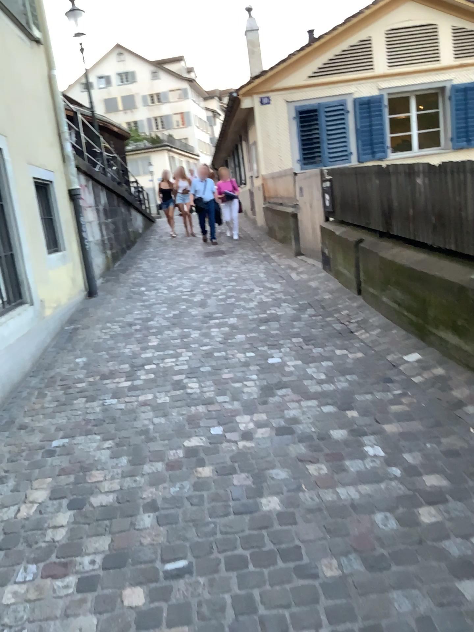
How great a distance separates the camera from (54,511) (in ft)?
7.55

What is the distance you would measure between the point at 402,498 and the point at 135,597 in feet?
3.67

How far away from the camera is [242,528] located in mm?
2074

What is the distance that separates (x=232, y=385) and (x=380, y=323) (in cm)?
154

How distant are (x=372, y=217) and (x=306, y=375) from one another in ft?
6.42

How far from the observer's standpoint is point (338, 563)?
6.09 feet

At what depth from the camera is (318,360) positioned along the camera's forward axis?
12.6ft

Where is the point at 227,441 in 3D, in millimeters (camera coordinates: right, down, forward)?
(-46, 699, 2775)

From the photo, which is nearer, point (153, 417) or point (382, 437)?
point (382, 437)

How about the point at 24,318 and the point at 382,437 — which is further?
the point at 24,318

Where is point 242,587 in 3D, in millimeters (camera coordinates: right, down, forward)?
(20, 941, 1781)

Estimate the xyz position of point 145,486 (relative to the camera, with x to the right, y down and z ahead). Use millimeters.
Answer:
(-414, 814, 2420)

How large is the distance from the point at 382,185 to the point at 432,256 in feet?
3.26

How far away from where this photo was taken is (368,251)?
4.69m

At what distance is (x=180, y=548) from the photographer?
1995 mm

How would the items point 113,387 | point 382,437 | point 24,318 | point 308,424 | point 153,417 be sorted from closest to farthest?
point 382,437, point 308,424, point 153,417, point 113,387, point 24,318

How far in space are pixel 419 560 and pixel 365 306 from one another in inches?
128

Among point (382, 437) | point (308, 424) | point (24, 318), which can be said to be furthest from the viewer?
point (24, 318)

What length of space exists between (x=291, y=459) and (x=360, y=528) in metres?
0.58

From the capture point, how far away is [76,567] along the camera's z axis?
6.38 ft

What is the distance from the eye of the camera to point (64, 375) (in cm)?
405

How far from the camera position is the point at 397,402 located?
3.05 metres

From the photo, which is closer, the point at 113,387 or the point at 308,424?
the point at 308,424
